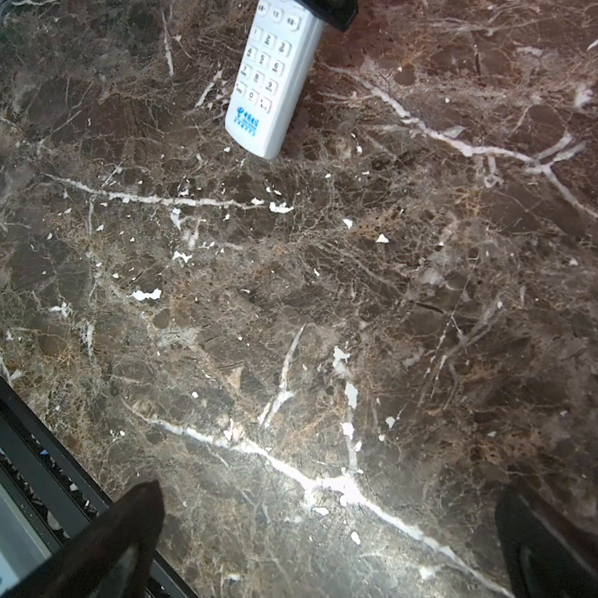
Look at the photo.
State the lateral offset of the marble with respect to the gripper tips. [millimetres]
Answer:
right by 115mm
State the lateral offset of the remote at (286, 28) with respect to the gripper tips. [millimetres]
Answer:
left by 23mm
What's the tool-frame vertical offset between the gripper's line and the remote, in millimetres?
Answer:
up by 141mm
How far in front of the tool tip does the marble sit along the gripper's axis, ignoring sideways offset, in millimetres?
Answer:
about 116mm
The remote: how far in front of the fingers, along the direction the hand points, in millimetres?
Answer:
about 202mm
